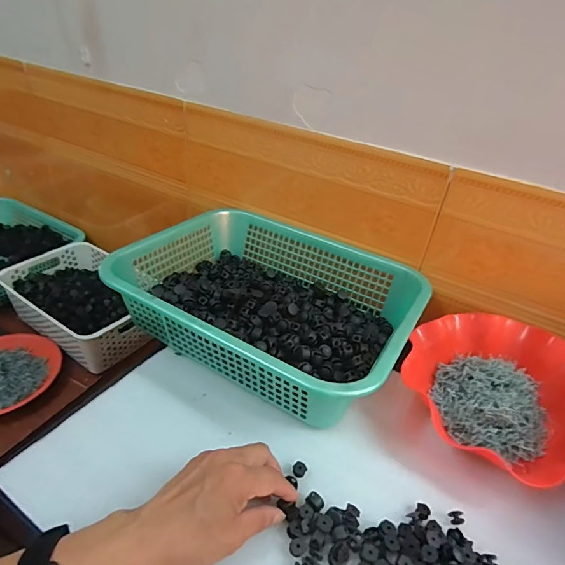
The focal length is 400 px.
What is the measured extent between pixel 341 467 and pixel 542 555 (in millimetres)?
192

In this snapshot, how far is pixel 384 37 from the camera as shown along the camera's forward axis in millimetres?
526

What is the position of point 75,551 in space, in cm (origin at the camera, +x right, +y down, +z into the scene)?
(-15.0, 19.5, 28.6)

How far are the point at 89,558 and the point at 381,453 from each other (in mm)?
290

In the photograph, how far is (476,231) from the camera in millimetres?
530

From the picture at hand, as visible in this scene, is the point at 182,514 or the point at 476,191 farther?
the point at 476,191

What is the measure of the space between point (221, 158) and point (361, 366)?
0.448 meters

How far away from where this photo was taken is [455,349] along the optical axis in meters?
0.541

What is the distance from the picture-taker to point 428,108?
552 millimetres

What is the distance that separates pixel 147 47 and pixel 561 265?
84.8cm

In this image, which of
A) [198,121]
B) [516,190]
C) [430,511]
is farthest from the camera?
[198,121]

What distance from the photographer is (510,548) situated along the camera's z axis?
1.187 ft

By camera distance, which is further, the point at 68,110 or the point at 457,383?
the point at 68,110

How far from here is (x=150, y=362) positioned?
506mm

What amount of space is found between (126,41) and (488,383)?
0.875 meters

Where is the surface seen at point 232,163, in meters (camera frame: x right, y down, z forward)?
(-0.087, -0.206, 0.688)

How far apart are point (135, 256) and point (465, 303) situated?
484 mm

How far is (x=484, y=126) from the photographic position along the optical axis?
21.40 inches

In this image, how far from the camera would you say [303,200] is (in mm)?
646

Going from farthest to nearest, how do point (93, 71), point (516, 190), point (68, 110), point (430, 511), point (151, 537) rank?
point (68, 110)
point (93, 71)
point (516, 190)
point (430, 511)
point (151, 537)

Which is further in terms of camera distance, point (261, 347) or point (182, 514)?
point (261, 347)

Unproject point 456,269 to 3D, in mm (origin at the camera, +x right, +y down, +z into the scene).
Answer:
(250, -19, 568)

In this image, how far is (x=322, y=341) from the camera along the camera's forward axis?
0.468m
